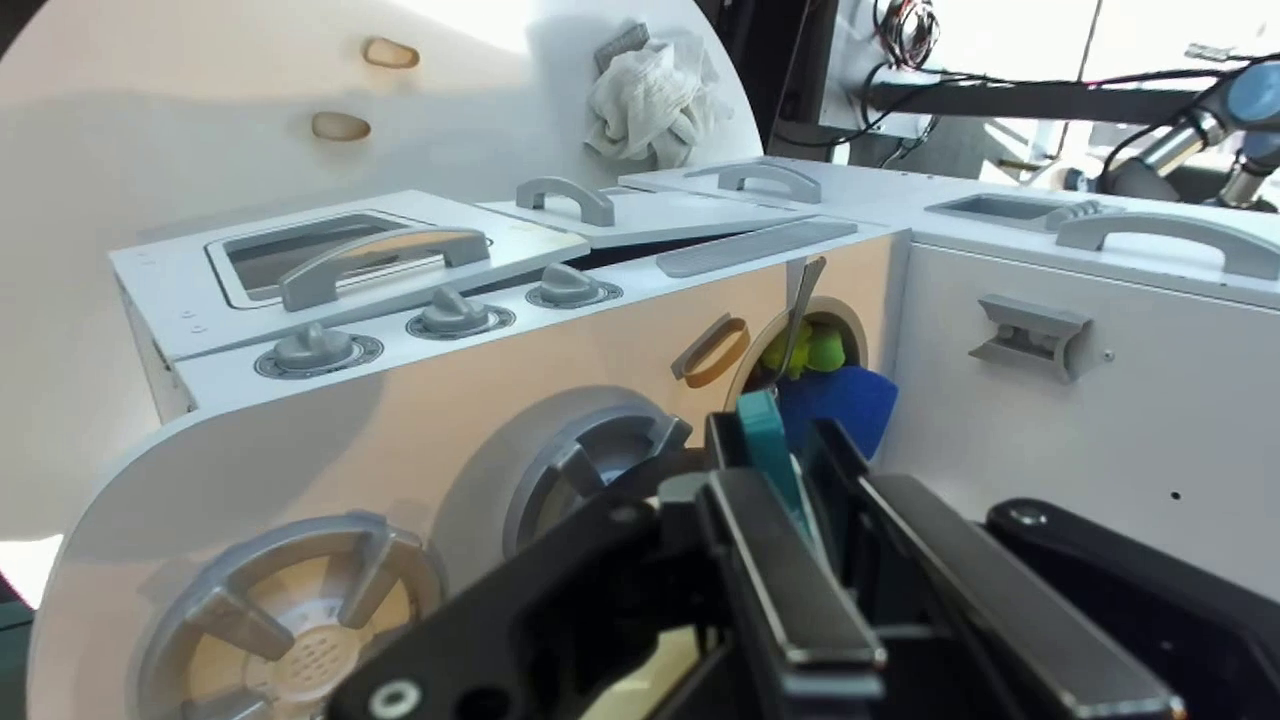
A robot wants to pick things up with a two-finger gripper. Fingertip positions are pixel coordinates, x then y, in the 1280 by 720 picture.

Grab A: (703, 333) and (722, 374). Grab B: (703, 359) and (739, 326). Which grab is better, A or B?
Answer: A

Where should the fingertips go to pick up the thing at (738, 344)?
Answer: [[704, 314], [725, 387]]

